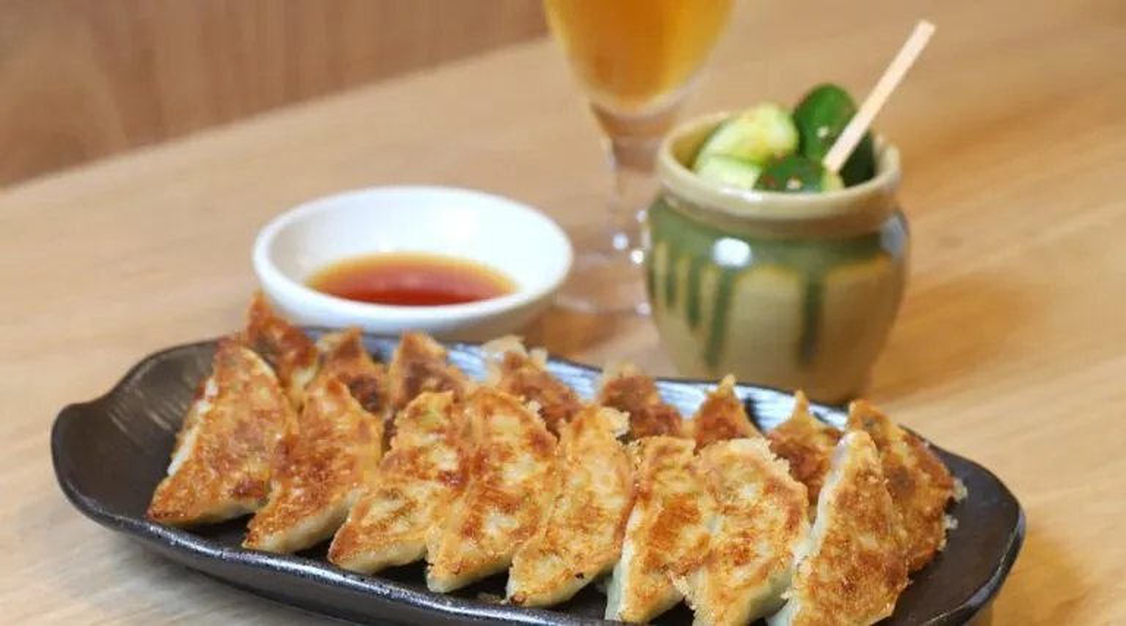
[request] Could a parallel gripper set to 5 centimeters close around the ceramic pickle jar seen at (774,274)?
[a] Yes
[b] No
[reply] [b] No
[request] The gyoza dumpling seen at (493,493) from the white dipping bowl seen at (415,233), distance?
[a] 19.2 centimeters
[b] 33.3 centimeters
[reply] [a] 19.2 centimeters
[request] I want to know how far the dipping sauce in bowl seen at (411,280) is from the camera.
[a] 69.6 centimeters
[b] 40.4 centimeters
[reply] [a] 69.6 centimeters
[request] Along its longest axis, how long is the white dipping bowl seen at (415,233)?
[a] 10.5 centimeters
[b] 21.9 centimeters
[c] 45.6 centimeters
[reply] [a] 10.5 centimeters
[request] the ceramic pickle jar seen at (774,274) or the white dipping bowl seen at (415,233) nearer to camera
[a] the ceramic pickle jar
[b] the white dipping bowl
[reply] [a] the ceramic pickle jar
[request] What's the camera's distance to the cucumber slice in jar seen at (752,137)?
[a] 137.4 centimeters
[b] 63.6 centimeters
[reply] [b] 63.6 centimeters
